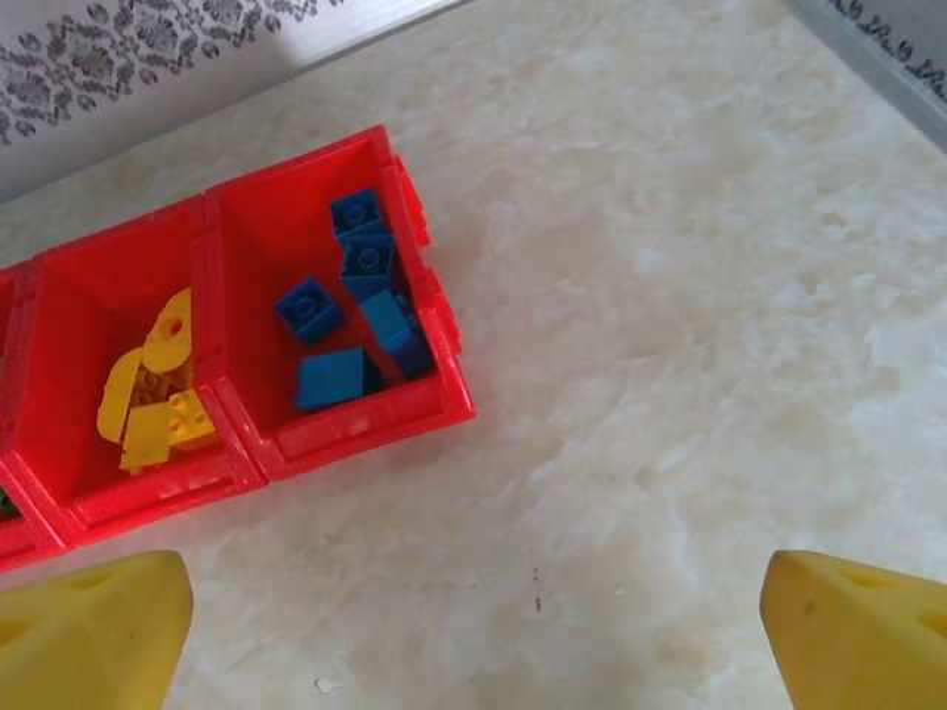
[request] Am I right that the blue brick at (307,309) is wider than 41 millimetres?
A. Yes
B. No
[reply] B
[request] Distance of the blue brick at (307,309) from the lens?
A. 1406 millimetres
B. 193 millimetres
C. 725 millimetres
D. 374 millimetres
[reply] D
